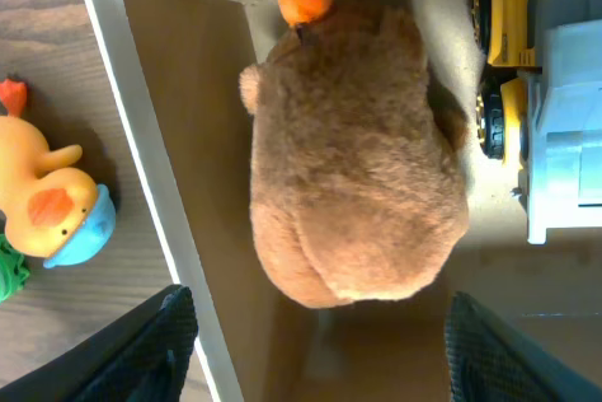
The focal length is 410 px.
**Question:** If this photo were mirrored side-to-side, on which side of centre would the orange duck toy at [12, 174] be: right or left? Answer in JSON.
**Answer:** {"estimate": "right"}

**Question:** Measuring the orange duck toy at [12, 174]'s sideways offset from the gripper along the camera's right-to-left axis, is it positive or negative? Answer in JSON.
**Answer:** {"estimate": "positive"}

